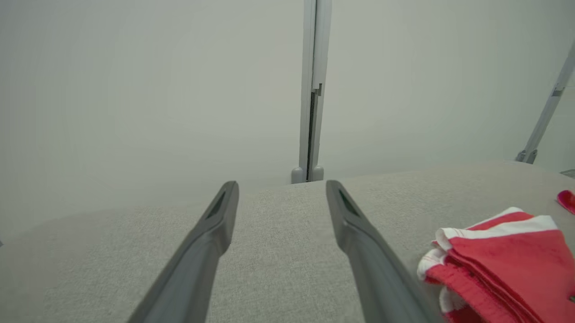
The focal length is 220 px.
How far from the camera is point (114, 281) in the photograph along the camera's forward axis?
220 millimetres

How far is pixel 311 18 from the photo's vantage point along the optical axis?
1.832 ft

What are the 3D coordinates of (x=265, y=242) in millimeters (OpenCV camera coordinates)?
(-27, 87, 266)

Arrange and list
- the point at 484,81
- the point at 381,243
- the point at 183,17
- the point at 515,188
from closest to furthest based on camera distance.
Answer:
the point at 381,243
the point at 515,188
the point at 183,17
the point at 484,81

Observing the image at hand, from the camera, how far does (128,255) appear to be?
0.828ft

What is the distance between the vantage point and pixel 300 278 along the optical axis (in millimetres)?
220

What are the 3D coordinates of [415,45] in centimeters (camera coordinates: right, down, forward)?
(38.0, -37.4, 64.1)

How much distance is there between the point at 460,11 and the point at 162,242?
0.94 metres

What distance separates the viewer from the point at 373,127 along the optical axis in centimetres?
74.1

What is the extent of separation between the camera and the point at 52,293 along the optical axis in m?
0.21

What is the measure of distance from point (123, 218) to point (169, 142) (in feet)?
1.10

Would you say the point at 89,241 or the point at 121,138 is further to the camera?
the point at 121,138

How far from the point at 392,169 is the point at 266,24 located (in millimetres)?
655

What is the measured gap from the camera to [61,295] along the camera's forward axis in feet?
0.68

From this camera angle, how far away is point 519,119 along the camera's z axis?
86.2 centimetres

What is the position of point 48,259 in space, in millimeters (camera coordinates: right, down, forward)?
(-290, 108, 252)

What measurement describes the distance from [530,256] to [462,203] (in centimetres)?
16.3

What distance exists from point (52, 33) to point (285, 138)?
0.60 metres

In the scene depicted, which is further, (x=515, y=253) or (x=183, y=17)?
(x=183, y=17)

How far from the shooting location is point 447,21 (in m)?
0.63

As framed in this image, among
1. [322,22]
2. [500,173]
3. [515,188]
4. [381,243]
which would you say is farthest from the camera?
[322,22]

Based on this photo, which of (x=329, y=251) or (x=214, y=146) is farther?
(x=214, y=146)

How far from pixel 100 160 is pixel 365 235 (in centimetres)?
75.3
